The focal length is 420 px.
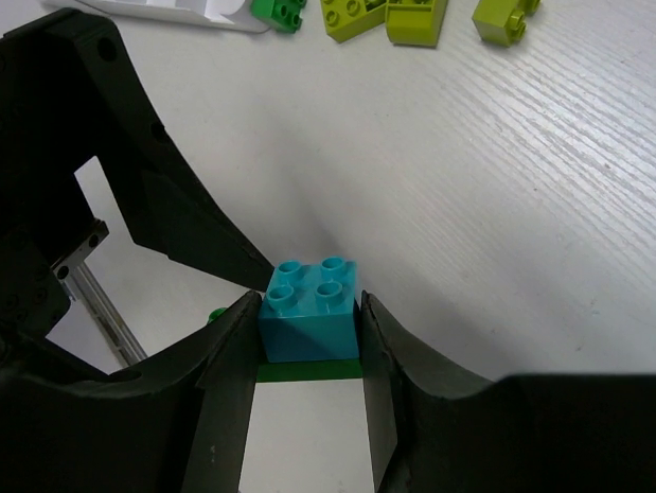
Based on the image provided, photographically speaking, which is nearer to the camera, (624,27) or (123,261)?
(624,27)

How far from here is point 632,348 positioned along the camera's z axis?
228 millimetres

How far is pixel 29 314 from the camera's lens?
15.7cm

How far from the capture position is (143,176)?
0.17 m

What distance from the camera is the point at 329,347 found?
136 mm

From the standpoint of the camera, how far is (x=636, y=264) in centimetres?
22.4

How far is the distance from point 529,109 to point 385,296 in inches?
5.95

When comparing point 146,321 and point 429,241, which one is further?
point 146,321

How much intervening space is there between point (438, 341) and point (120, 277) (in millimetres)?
353

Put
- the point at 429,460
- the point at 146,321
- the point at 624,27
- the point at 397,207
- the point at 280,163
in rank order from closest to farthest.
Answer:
1. the point at 429,460
2. the point at 624,27
3. the point at 397,207
4. the point at 280,163
5. the point at 146,321

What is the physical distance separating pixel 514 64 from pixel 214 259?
209mm

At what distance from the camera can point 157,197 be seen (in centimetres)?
17.1

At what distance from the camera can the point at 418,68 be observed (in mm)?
278

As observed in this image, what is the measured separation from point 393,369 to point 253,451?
346mm

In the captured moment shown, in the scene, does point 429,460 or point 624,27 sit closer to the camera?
point 429,460

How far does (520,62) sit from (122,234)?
40.6 cm

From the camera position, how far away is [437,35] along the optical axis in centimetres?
26.6

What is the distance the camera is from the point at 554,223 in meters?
0.24

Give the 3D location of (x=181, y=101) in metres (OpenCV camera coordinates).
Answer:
(-0.137, -0.136, 0.390)

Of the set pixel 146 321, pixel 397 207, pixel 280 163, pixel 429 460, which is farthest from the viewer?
pixel 146 321

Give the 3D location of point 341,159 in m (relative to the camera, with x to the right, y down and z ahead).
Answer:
(0.010, -0.065, 0.311)

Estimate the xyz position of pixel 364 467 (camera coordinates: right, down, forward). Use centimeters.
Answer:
(2.8, 17.2, 31.8)

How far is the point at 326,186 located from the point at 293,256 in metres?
0.06
